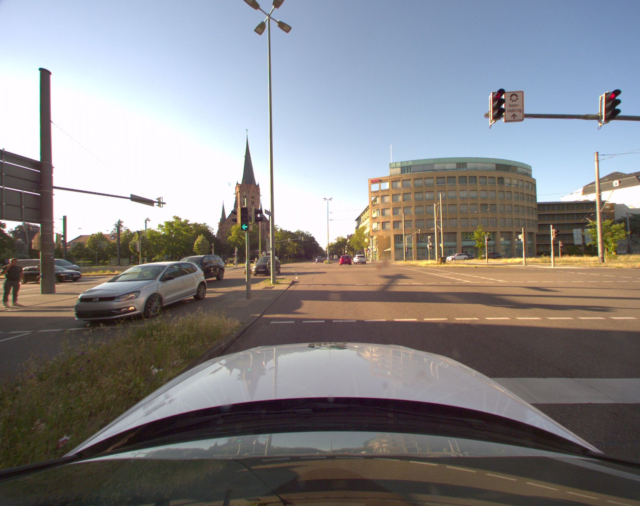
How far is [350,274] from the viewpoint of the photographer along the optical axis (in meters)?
16.8

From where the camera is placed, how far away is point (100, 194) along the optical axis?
15348 millimetres

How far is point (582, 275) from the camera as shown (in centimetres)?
1394

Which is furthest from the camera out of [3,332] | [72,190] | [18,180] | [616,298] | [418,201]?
[418,201]

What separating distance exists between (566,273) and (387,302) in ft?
49.3

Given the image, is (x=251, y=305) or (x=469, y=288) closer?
(x=251, y=305)

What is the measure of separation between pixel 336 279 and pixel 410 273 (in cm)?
620

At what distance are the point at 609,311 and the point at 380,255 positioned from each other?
228ft

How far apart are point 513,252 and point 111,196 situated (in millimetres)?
79673

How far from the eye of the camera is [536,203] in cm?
6839

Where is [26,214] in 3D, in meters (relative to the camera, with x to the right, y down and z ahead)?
(-15.02, -1.87, 12.07)

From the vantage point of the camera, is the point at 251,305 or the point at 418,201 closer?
the point at 251,305

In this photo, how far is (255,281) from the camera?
14765 mm

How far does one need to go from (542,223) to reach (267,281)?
94.0m

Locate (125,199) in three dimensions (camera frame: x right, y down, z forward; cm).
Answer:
(-1419, -368, 1706)

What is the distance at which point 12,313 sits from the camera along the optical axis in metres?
8.05

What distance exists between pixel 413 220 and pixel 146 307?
62.4m

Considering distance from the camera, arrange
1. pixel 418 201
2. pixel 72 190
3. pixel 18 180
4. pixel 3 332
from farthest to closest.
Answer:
1. pixel 418 201
2. pixel 72 190
3. pixel 18 180
4. pixel 3 332

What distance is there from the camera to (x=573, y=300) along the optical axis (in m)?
7.26

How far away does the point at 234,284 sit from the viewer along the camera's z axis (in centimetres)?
1382

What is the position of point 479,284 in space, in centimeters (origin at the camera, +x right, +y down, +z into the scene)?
(707, 147, 1090)

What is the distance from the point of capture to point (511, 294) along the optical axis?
325 inches

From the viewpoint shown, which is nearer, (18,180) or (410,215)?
(18,180)
